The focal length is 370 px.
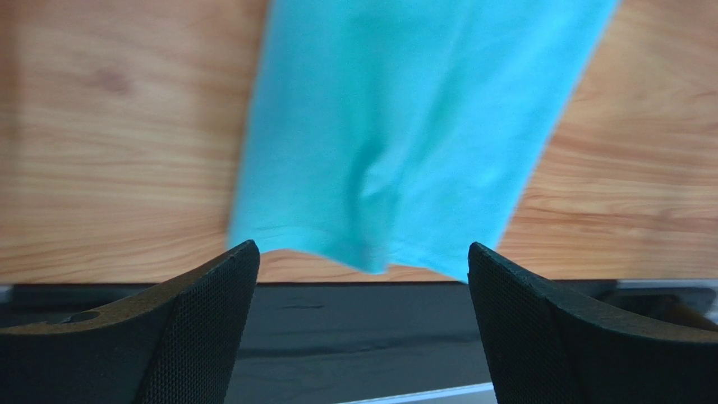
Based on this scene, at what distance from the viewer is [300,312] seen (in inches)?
10.29

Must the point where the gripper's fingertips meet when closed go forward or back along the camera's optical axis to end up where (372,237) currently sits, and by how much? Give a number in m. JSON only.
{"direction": "forward", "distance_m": 0.100}

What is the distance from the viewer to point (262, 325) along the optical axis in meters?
0.255

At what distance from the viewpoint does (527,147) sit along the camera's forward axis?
10.52 inches

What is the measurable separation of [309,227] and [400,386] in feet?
0.606

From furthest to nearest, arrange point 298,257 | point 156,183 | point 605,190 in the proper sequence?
point 605,190 > point 298,257 > point 156,183

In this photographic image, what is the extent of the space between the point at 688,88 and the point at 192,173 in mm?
382

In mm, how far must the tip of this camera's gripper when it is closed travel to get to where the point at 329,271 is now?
113

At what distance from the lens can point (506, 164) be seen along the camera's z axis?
26.7cm

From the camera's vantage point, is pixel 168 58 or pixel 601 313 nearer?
pixel 601 313

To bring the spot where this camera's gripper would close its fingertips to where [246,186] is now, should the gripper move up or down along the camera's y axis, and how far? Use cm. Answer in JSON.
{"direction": "up", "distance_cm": 3.0}

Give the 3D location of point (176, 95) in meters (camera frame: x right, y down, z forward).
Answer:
(-0.096, -0.056, 0.185)

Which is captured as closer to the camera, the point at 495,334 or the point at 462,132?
the point at 495,334

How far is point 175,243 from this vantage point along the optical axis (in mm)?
215

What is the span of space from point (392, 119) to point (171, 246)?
0.153 metres

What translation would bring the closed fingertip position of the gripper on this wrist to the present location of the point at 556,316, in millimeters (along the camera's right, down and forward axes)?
(44, 6, -68)

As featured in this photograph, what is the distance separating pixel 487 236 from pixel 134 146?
24.4cm

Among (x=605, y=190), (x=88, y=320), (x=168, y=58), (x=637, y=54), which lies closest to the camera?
(x=88, y=320)

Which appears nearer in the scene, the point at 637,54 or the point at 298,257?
the point at 298,257

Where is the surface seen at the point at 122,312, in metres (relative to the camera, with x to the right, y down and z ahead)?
(-0.052, 0.023, 0.078)

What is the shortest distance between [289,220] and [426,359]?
0.186m

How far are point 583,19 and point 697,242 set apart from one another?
0.310 meters

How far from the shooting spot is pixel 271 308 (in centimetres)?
25.2

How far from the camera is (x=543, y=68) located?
0.245m

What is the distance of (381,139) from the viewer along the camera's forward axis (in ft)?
0.740

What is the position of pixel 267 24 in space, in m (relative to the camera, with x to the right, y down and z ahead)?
(-0.049, -0.093, 0.185)

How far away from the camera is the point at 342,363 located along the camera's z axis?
29.0 centimetres
